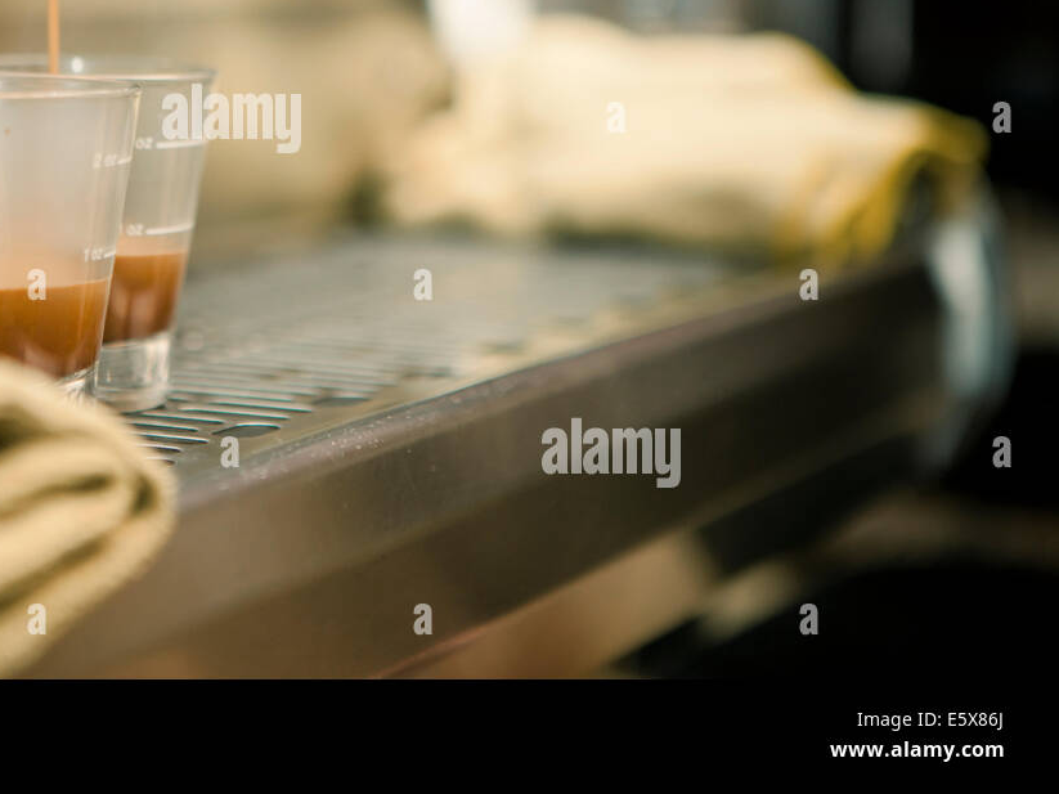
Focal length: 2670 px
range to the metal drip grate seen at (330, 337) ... 61.8 centimetres.
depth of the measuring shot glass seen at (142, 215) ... 54.8 centimetres.
